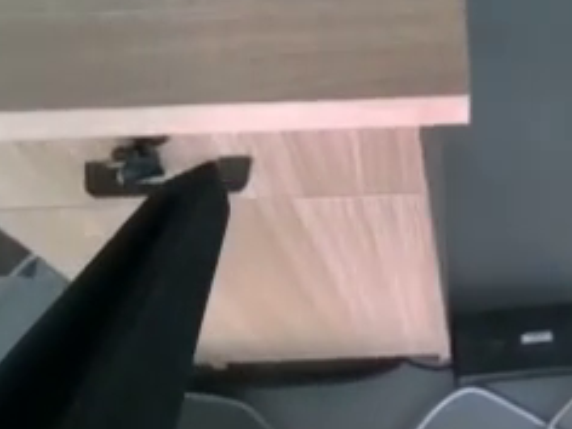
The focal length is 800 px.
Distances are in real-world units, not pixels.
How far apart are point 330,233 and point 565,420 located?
1.872 ft

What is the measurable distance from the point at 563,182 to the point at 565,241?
97mm

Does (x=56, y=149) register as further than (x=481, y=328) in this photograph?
No

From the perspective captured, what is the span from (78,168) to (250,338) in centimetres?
42.3

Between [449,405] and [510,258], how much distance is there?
23.4 cm

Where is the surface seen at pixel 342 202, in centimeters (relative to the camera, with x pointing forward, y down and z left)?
(59.5, -0.8, -4.4)

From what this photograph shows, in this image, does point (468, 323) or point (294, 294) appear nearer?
point (294, 294)

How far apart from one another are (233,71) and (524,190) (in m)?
0.808

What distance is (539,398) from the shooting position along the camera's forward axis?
104.6 centimetres

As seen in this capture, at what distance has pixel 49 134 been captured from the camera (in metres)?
0.494

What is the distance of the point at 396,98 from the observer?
43.7 centimetres

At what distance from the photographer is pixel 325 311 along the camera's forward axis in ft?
2.760

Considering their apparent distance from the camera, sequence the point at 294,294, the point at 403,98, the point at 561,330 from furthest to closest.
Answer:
the point at 561,330 > the point at 294,294 > the point at 403,98

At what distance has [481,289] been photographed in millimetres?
1121

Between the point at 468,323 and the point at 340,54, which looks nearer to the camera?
the point at 340,54

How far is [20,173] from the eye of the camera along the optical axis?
1.899 ft

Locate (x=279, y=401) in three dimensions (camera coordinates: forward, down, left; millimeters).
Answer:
(1118, 258, 4)

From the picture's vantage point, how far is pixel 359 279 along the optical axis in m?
0.754

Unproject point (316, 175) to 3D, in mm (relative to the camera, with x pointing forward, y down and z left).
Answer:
(556, -26, -23)

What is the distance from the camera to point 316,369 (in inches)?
44.15

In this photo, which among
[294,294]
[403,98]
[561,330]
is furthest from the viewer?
[561,330]

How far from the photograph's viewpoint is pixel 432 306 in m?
0.818

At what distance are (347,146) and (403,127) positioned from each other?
0.127 feet
